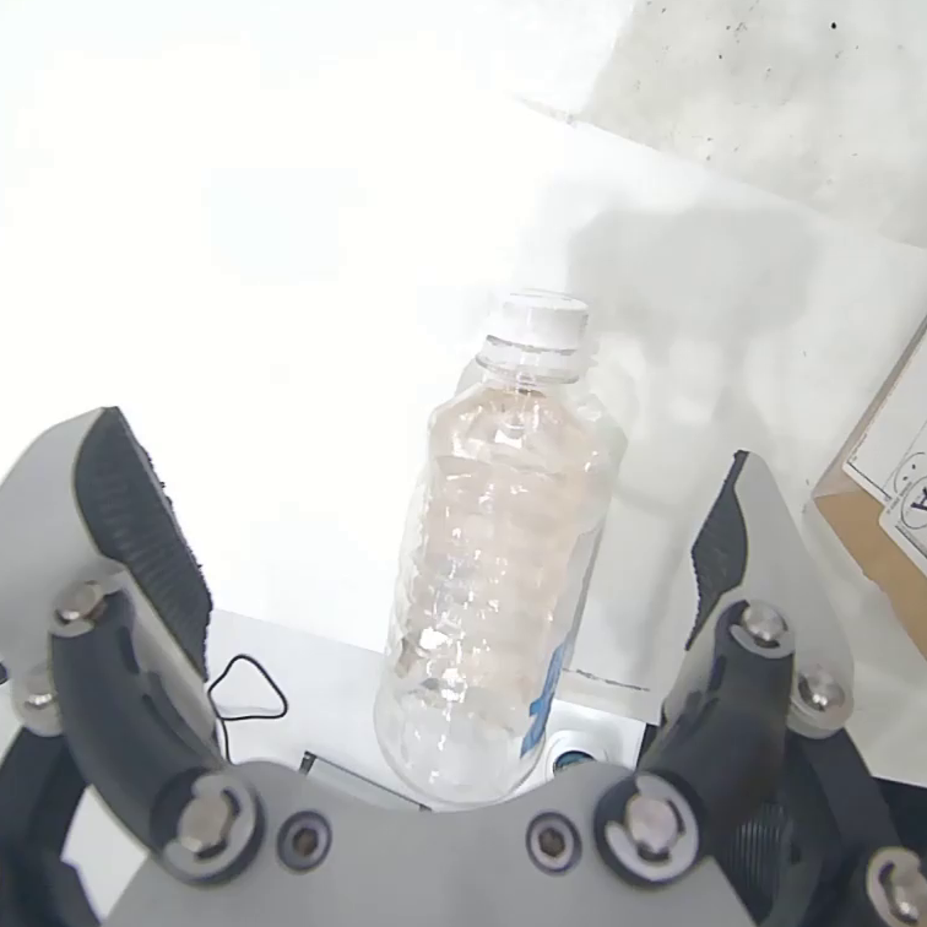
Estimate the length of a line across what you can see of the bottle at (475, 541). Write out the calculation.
Physical span ≈ 6.0 cm
Endpoints: (409, 524), (588, 570)
Span in pixels = √((588 - 409)² + (570 - 524)²) = 185 px
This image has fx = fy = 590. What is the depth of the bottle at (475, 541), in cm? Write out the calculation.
Depth = focal length × physical span / span in pixels = 590 × 6.0 / 185 = 19.1 cm
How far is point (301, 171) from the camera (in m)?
0.206
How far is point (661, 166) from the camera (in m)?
0.179
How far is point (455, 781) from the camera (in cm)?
20.6
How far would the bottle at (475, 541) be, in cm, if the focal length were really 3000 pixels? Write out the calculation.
Depth = focal length × physical span / span in pixels = 3000 × 6.0 / 185 = 97.3 cm
